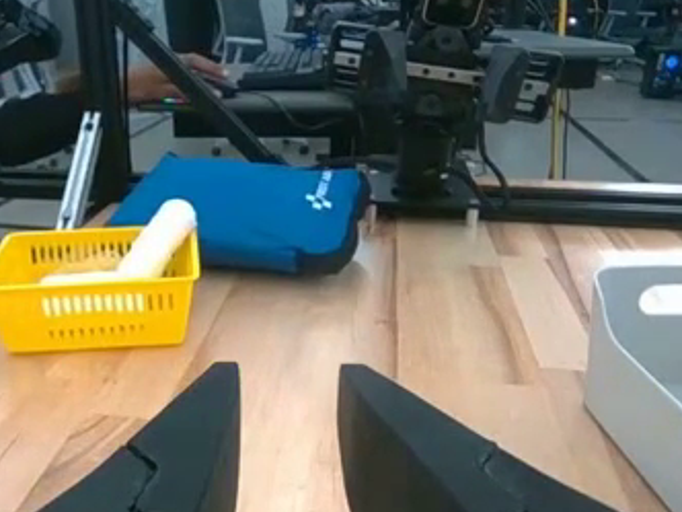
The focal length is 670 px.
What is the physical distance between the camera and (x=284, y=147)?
3.637 ft

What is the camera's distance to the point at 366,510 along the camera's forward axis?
93 millimetres

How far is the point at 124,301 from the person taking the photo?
437mm

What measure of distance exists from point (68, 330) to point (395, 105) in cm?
43.0

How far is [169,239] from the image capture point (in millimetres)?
491

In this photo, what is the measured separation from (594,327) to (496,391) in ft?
0.240

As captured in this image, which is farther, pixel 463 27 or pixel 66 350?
pixel 463 27

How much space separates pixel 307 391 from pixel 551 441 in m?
0.143

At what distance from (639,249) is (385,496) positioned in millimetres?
664

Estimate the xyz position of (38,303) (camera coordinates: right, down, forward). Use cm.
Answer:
(-20.4, 3.2, 42.2)

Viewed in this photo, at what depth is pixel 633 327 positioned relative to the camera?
45.0 cm

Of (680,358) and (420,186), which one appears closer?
(680,358)

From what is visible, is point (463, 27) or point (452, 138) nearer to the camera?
point (463, 27)

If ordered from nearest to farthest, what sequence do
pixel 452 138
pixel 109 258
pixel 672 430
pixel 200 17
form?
pixel 672 430
pixel 109 258
pixel 452 138
pixel 200 17

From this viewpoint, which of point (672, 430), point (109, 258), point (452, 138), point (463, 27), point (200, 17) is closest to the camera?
point (672, 430)

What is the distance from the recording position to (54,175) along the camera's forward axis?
806 mm

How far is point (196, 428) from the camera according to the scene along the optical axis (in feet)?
0.251

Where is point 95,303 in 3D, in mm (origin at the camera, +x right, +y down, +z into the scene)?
(-167, 32, 433)

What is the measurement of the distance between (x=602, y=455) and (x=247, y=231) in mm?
314

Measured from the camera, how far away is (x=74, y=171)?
0.703 m

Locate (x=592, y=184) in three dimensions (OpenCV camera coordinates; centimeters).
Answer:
(28.5, -8.2, 82.3)

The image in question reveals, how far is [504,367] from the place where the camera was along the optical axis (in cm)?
46.7

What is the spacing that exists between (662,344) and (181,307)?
31.4 centimetres
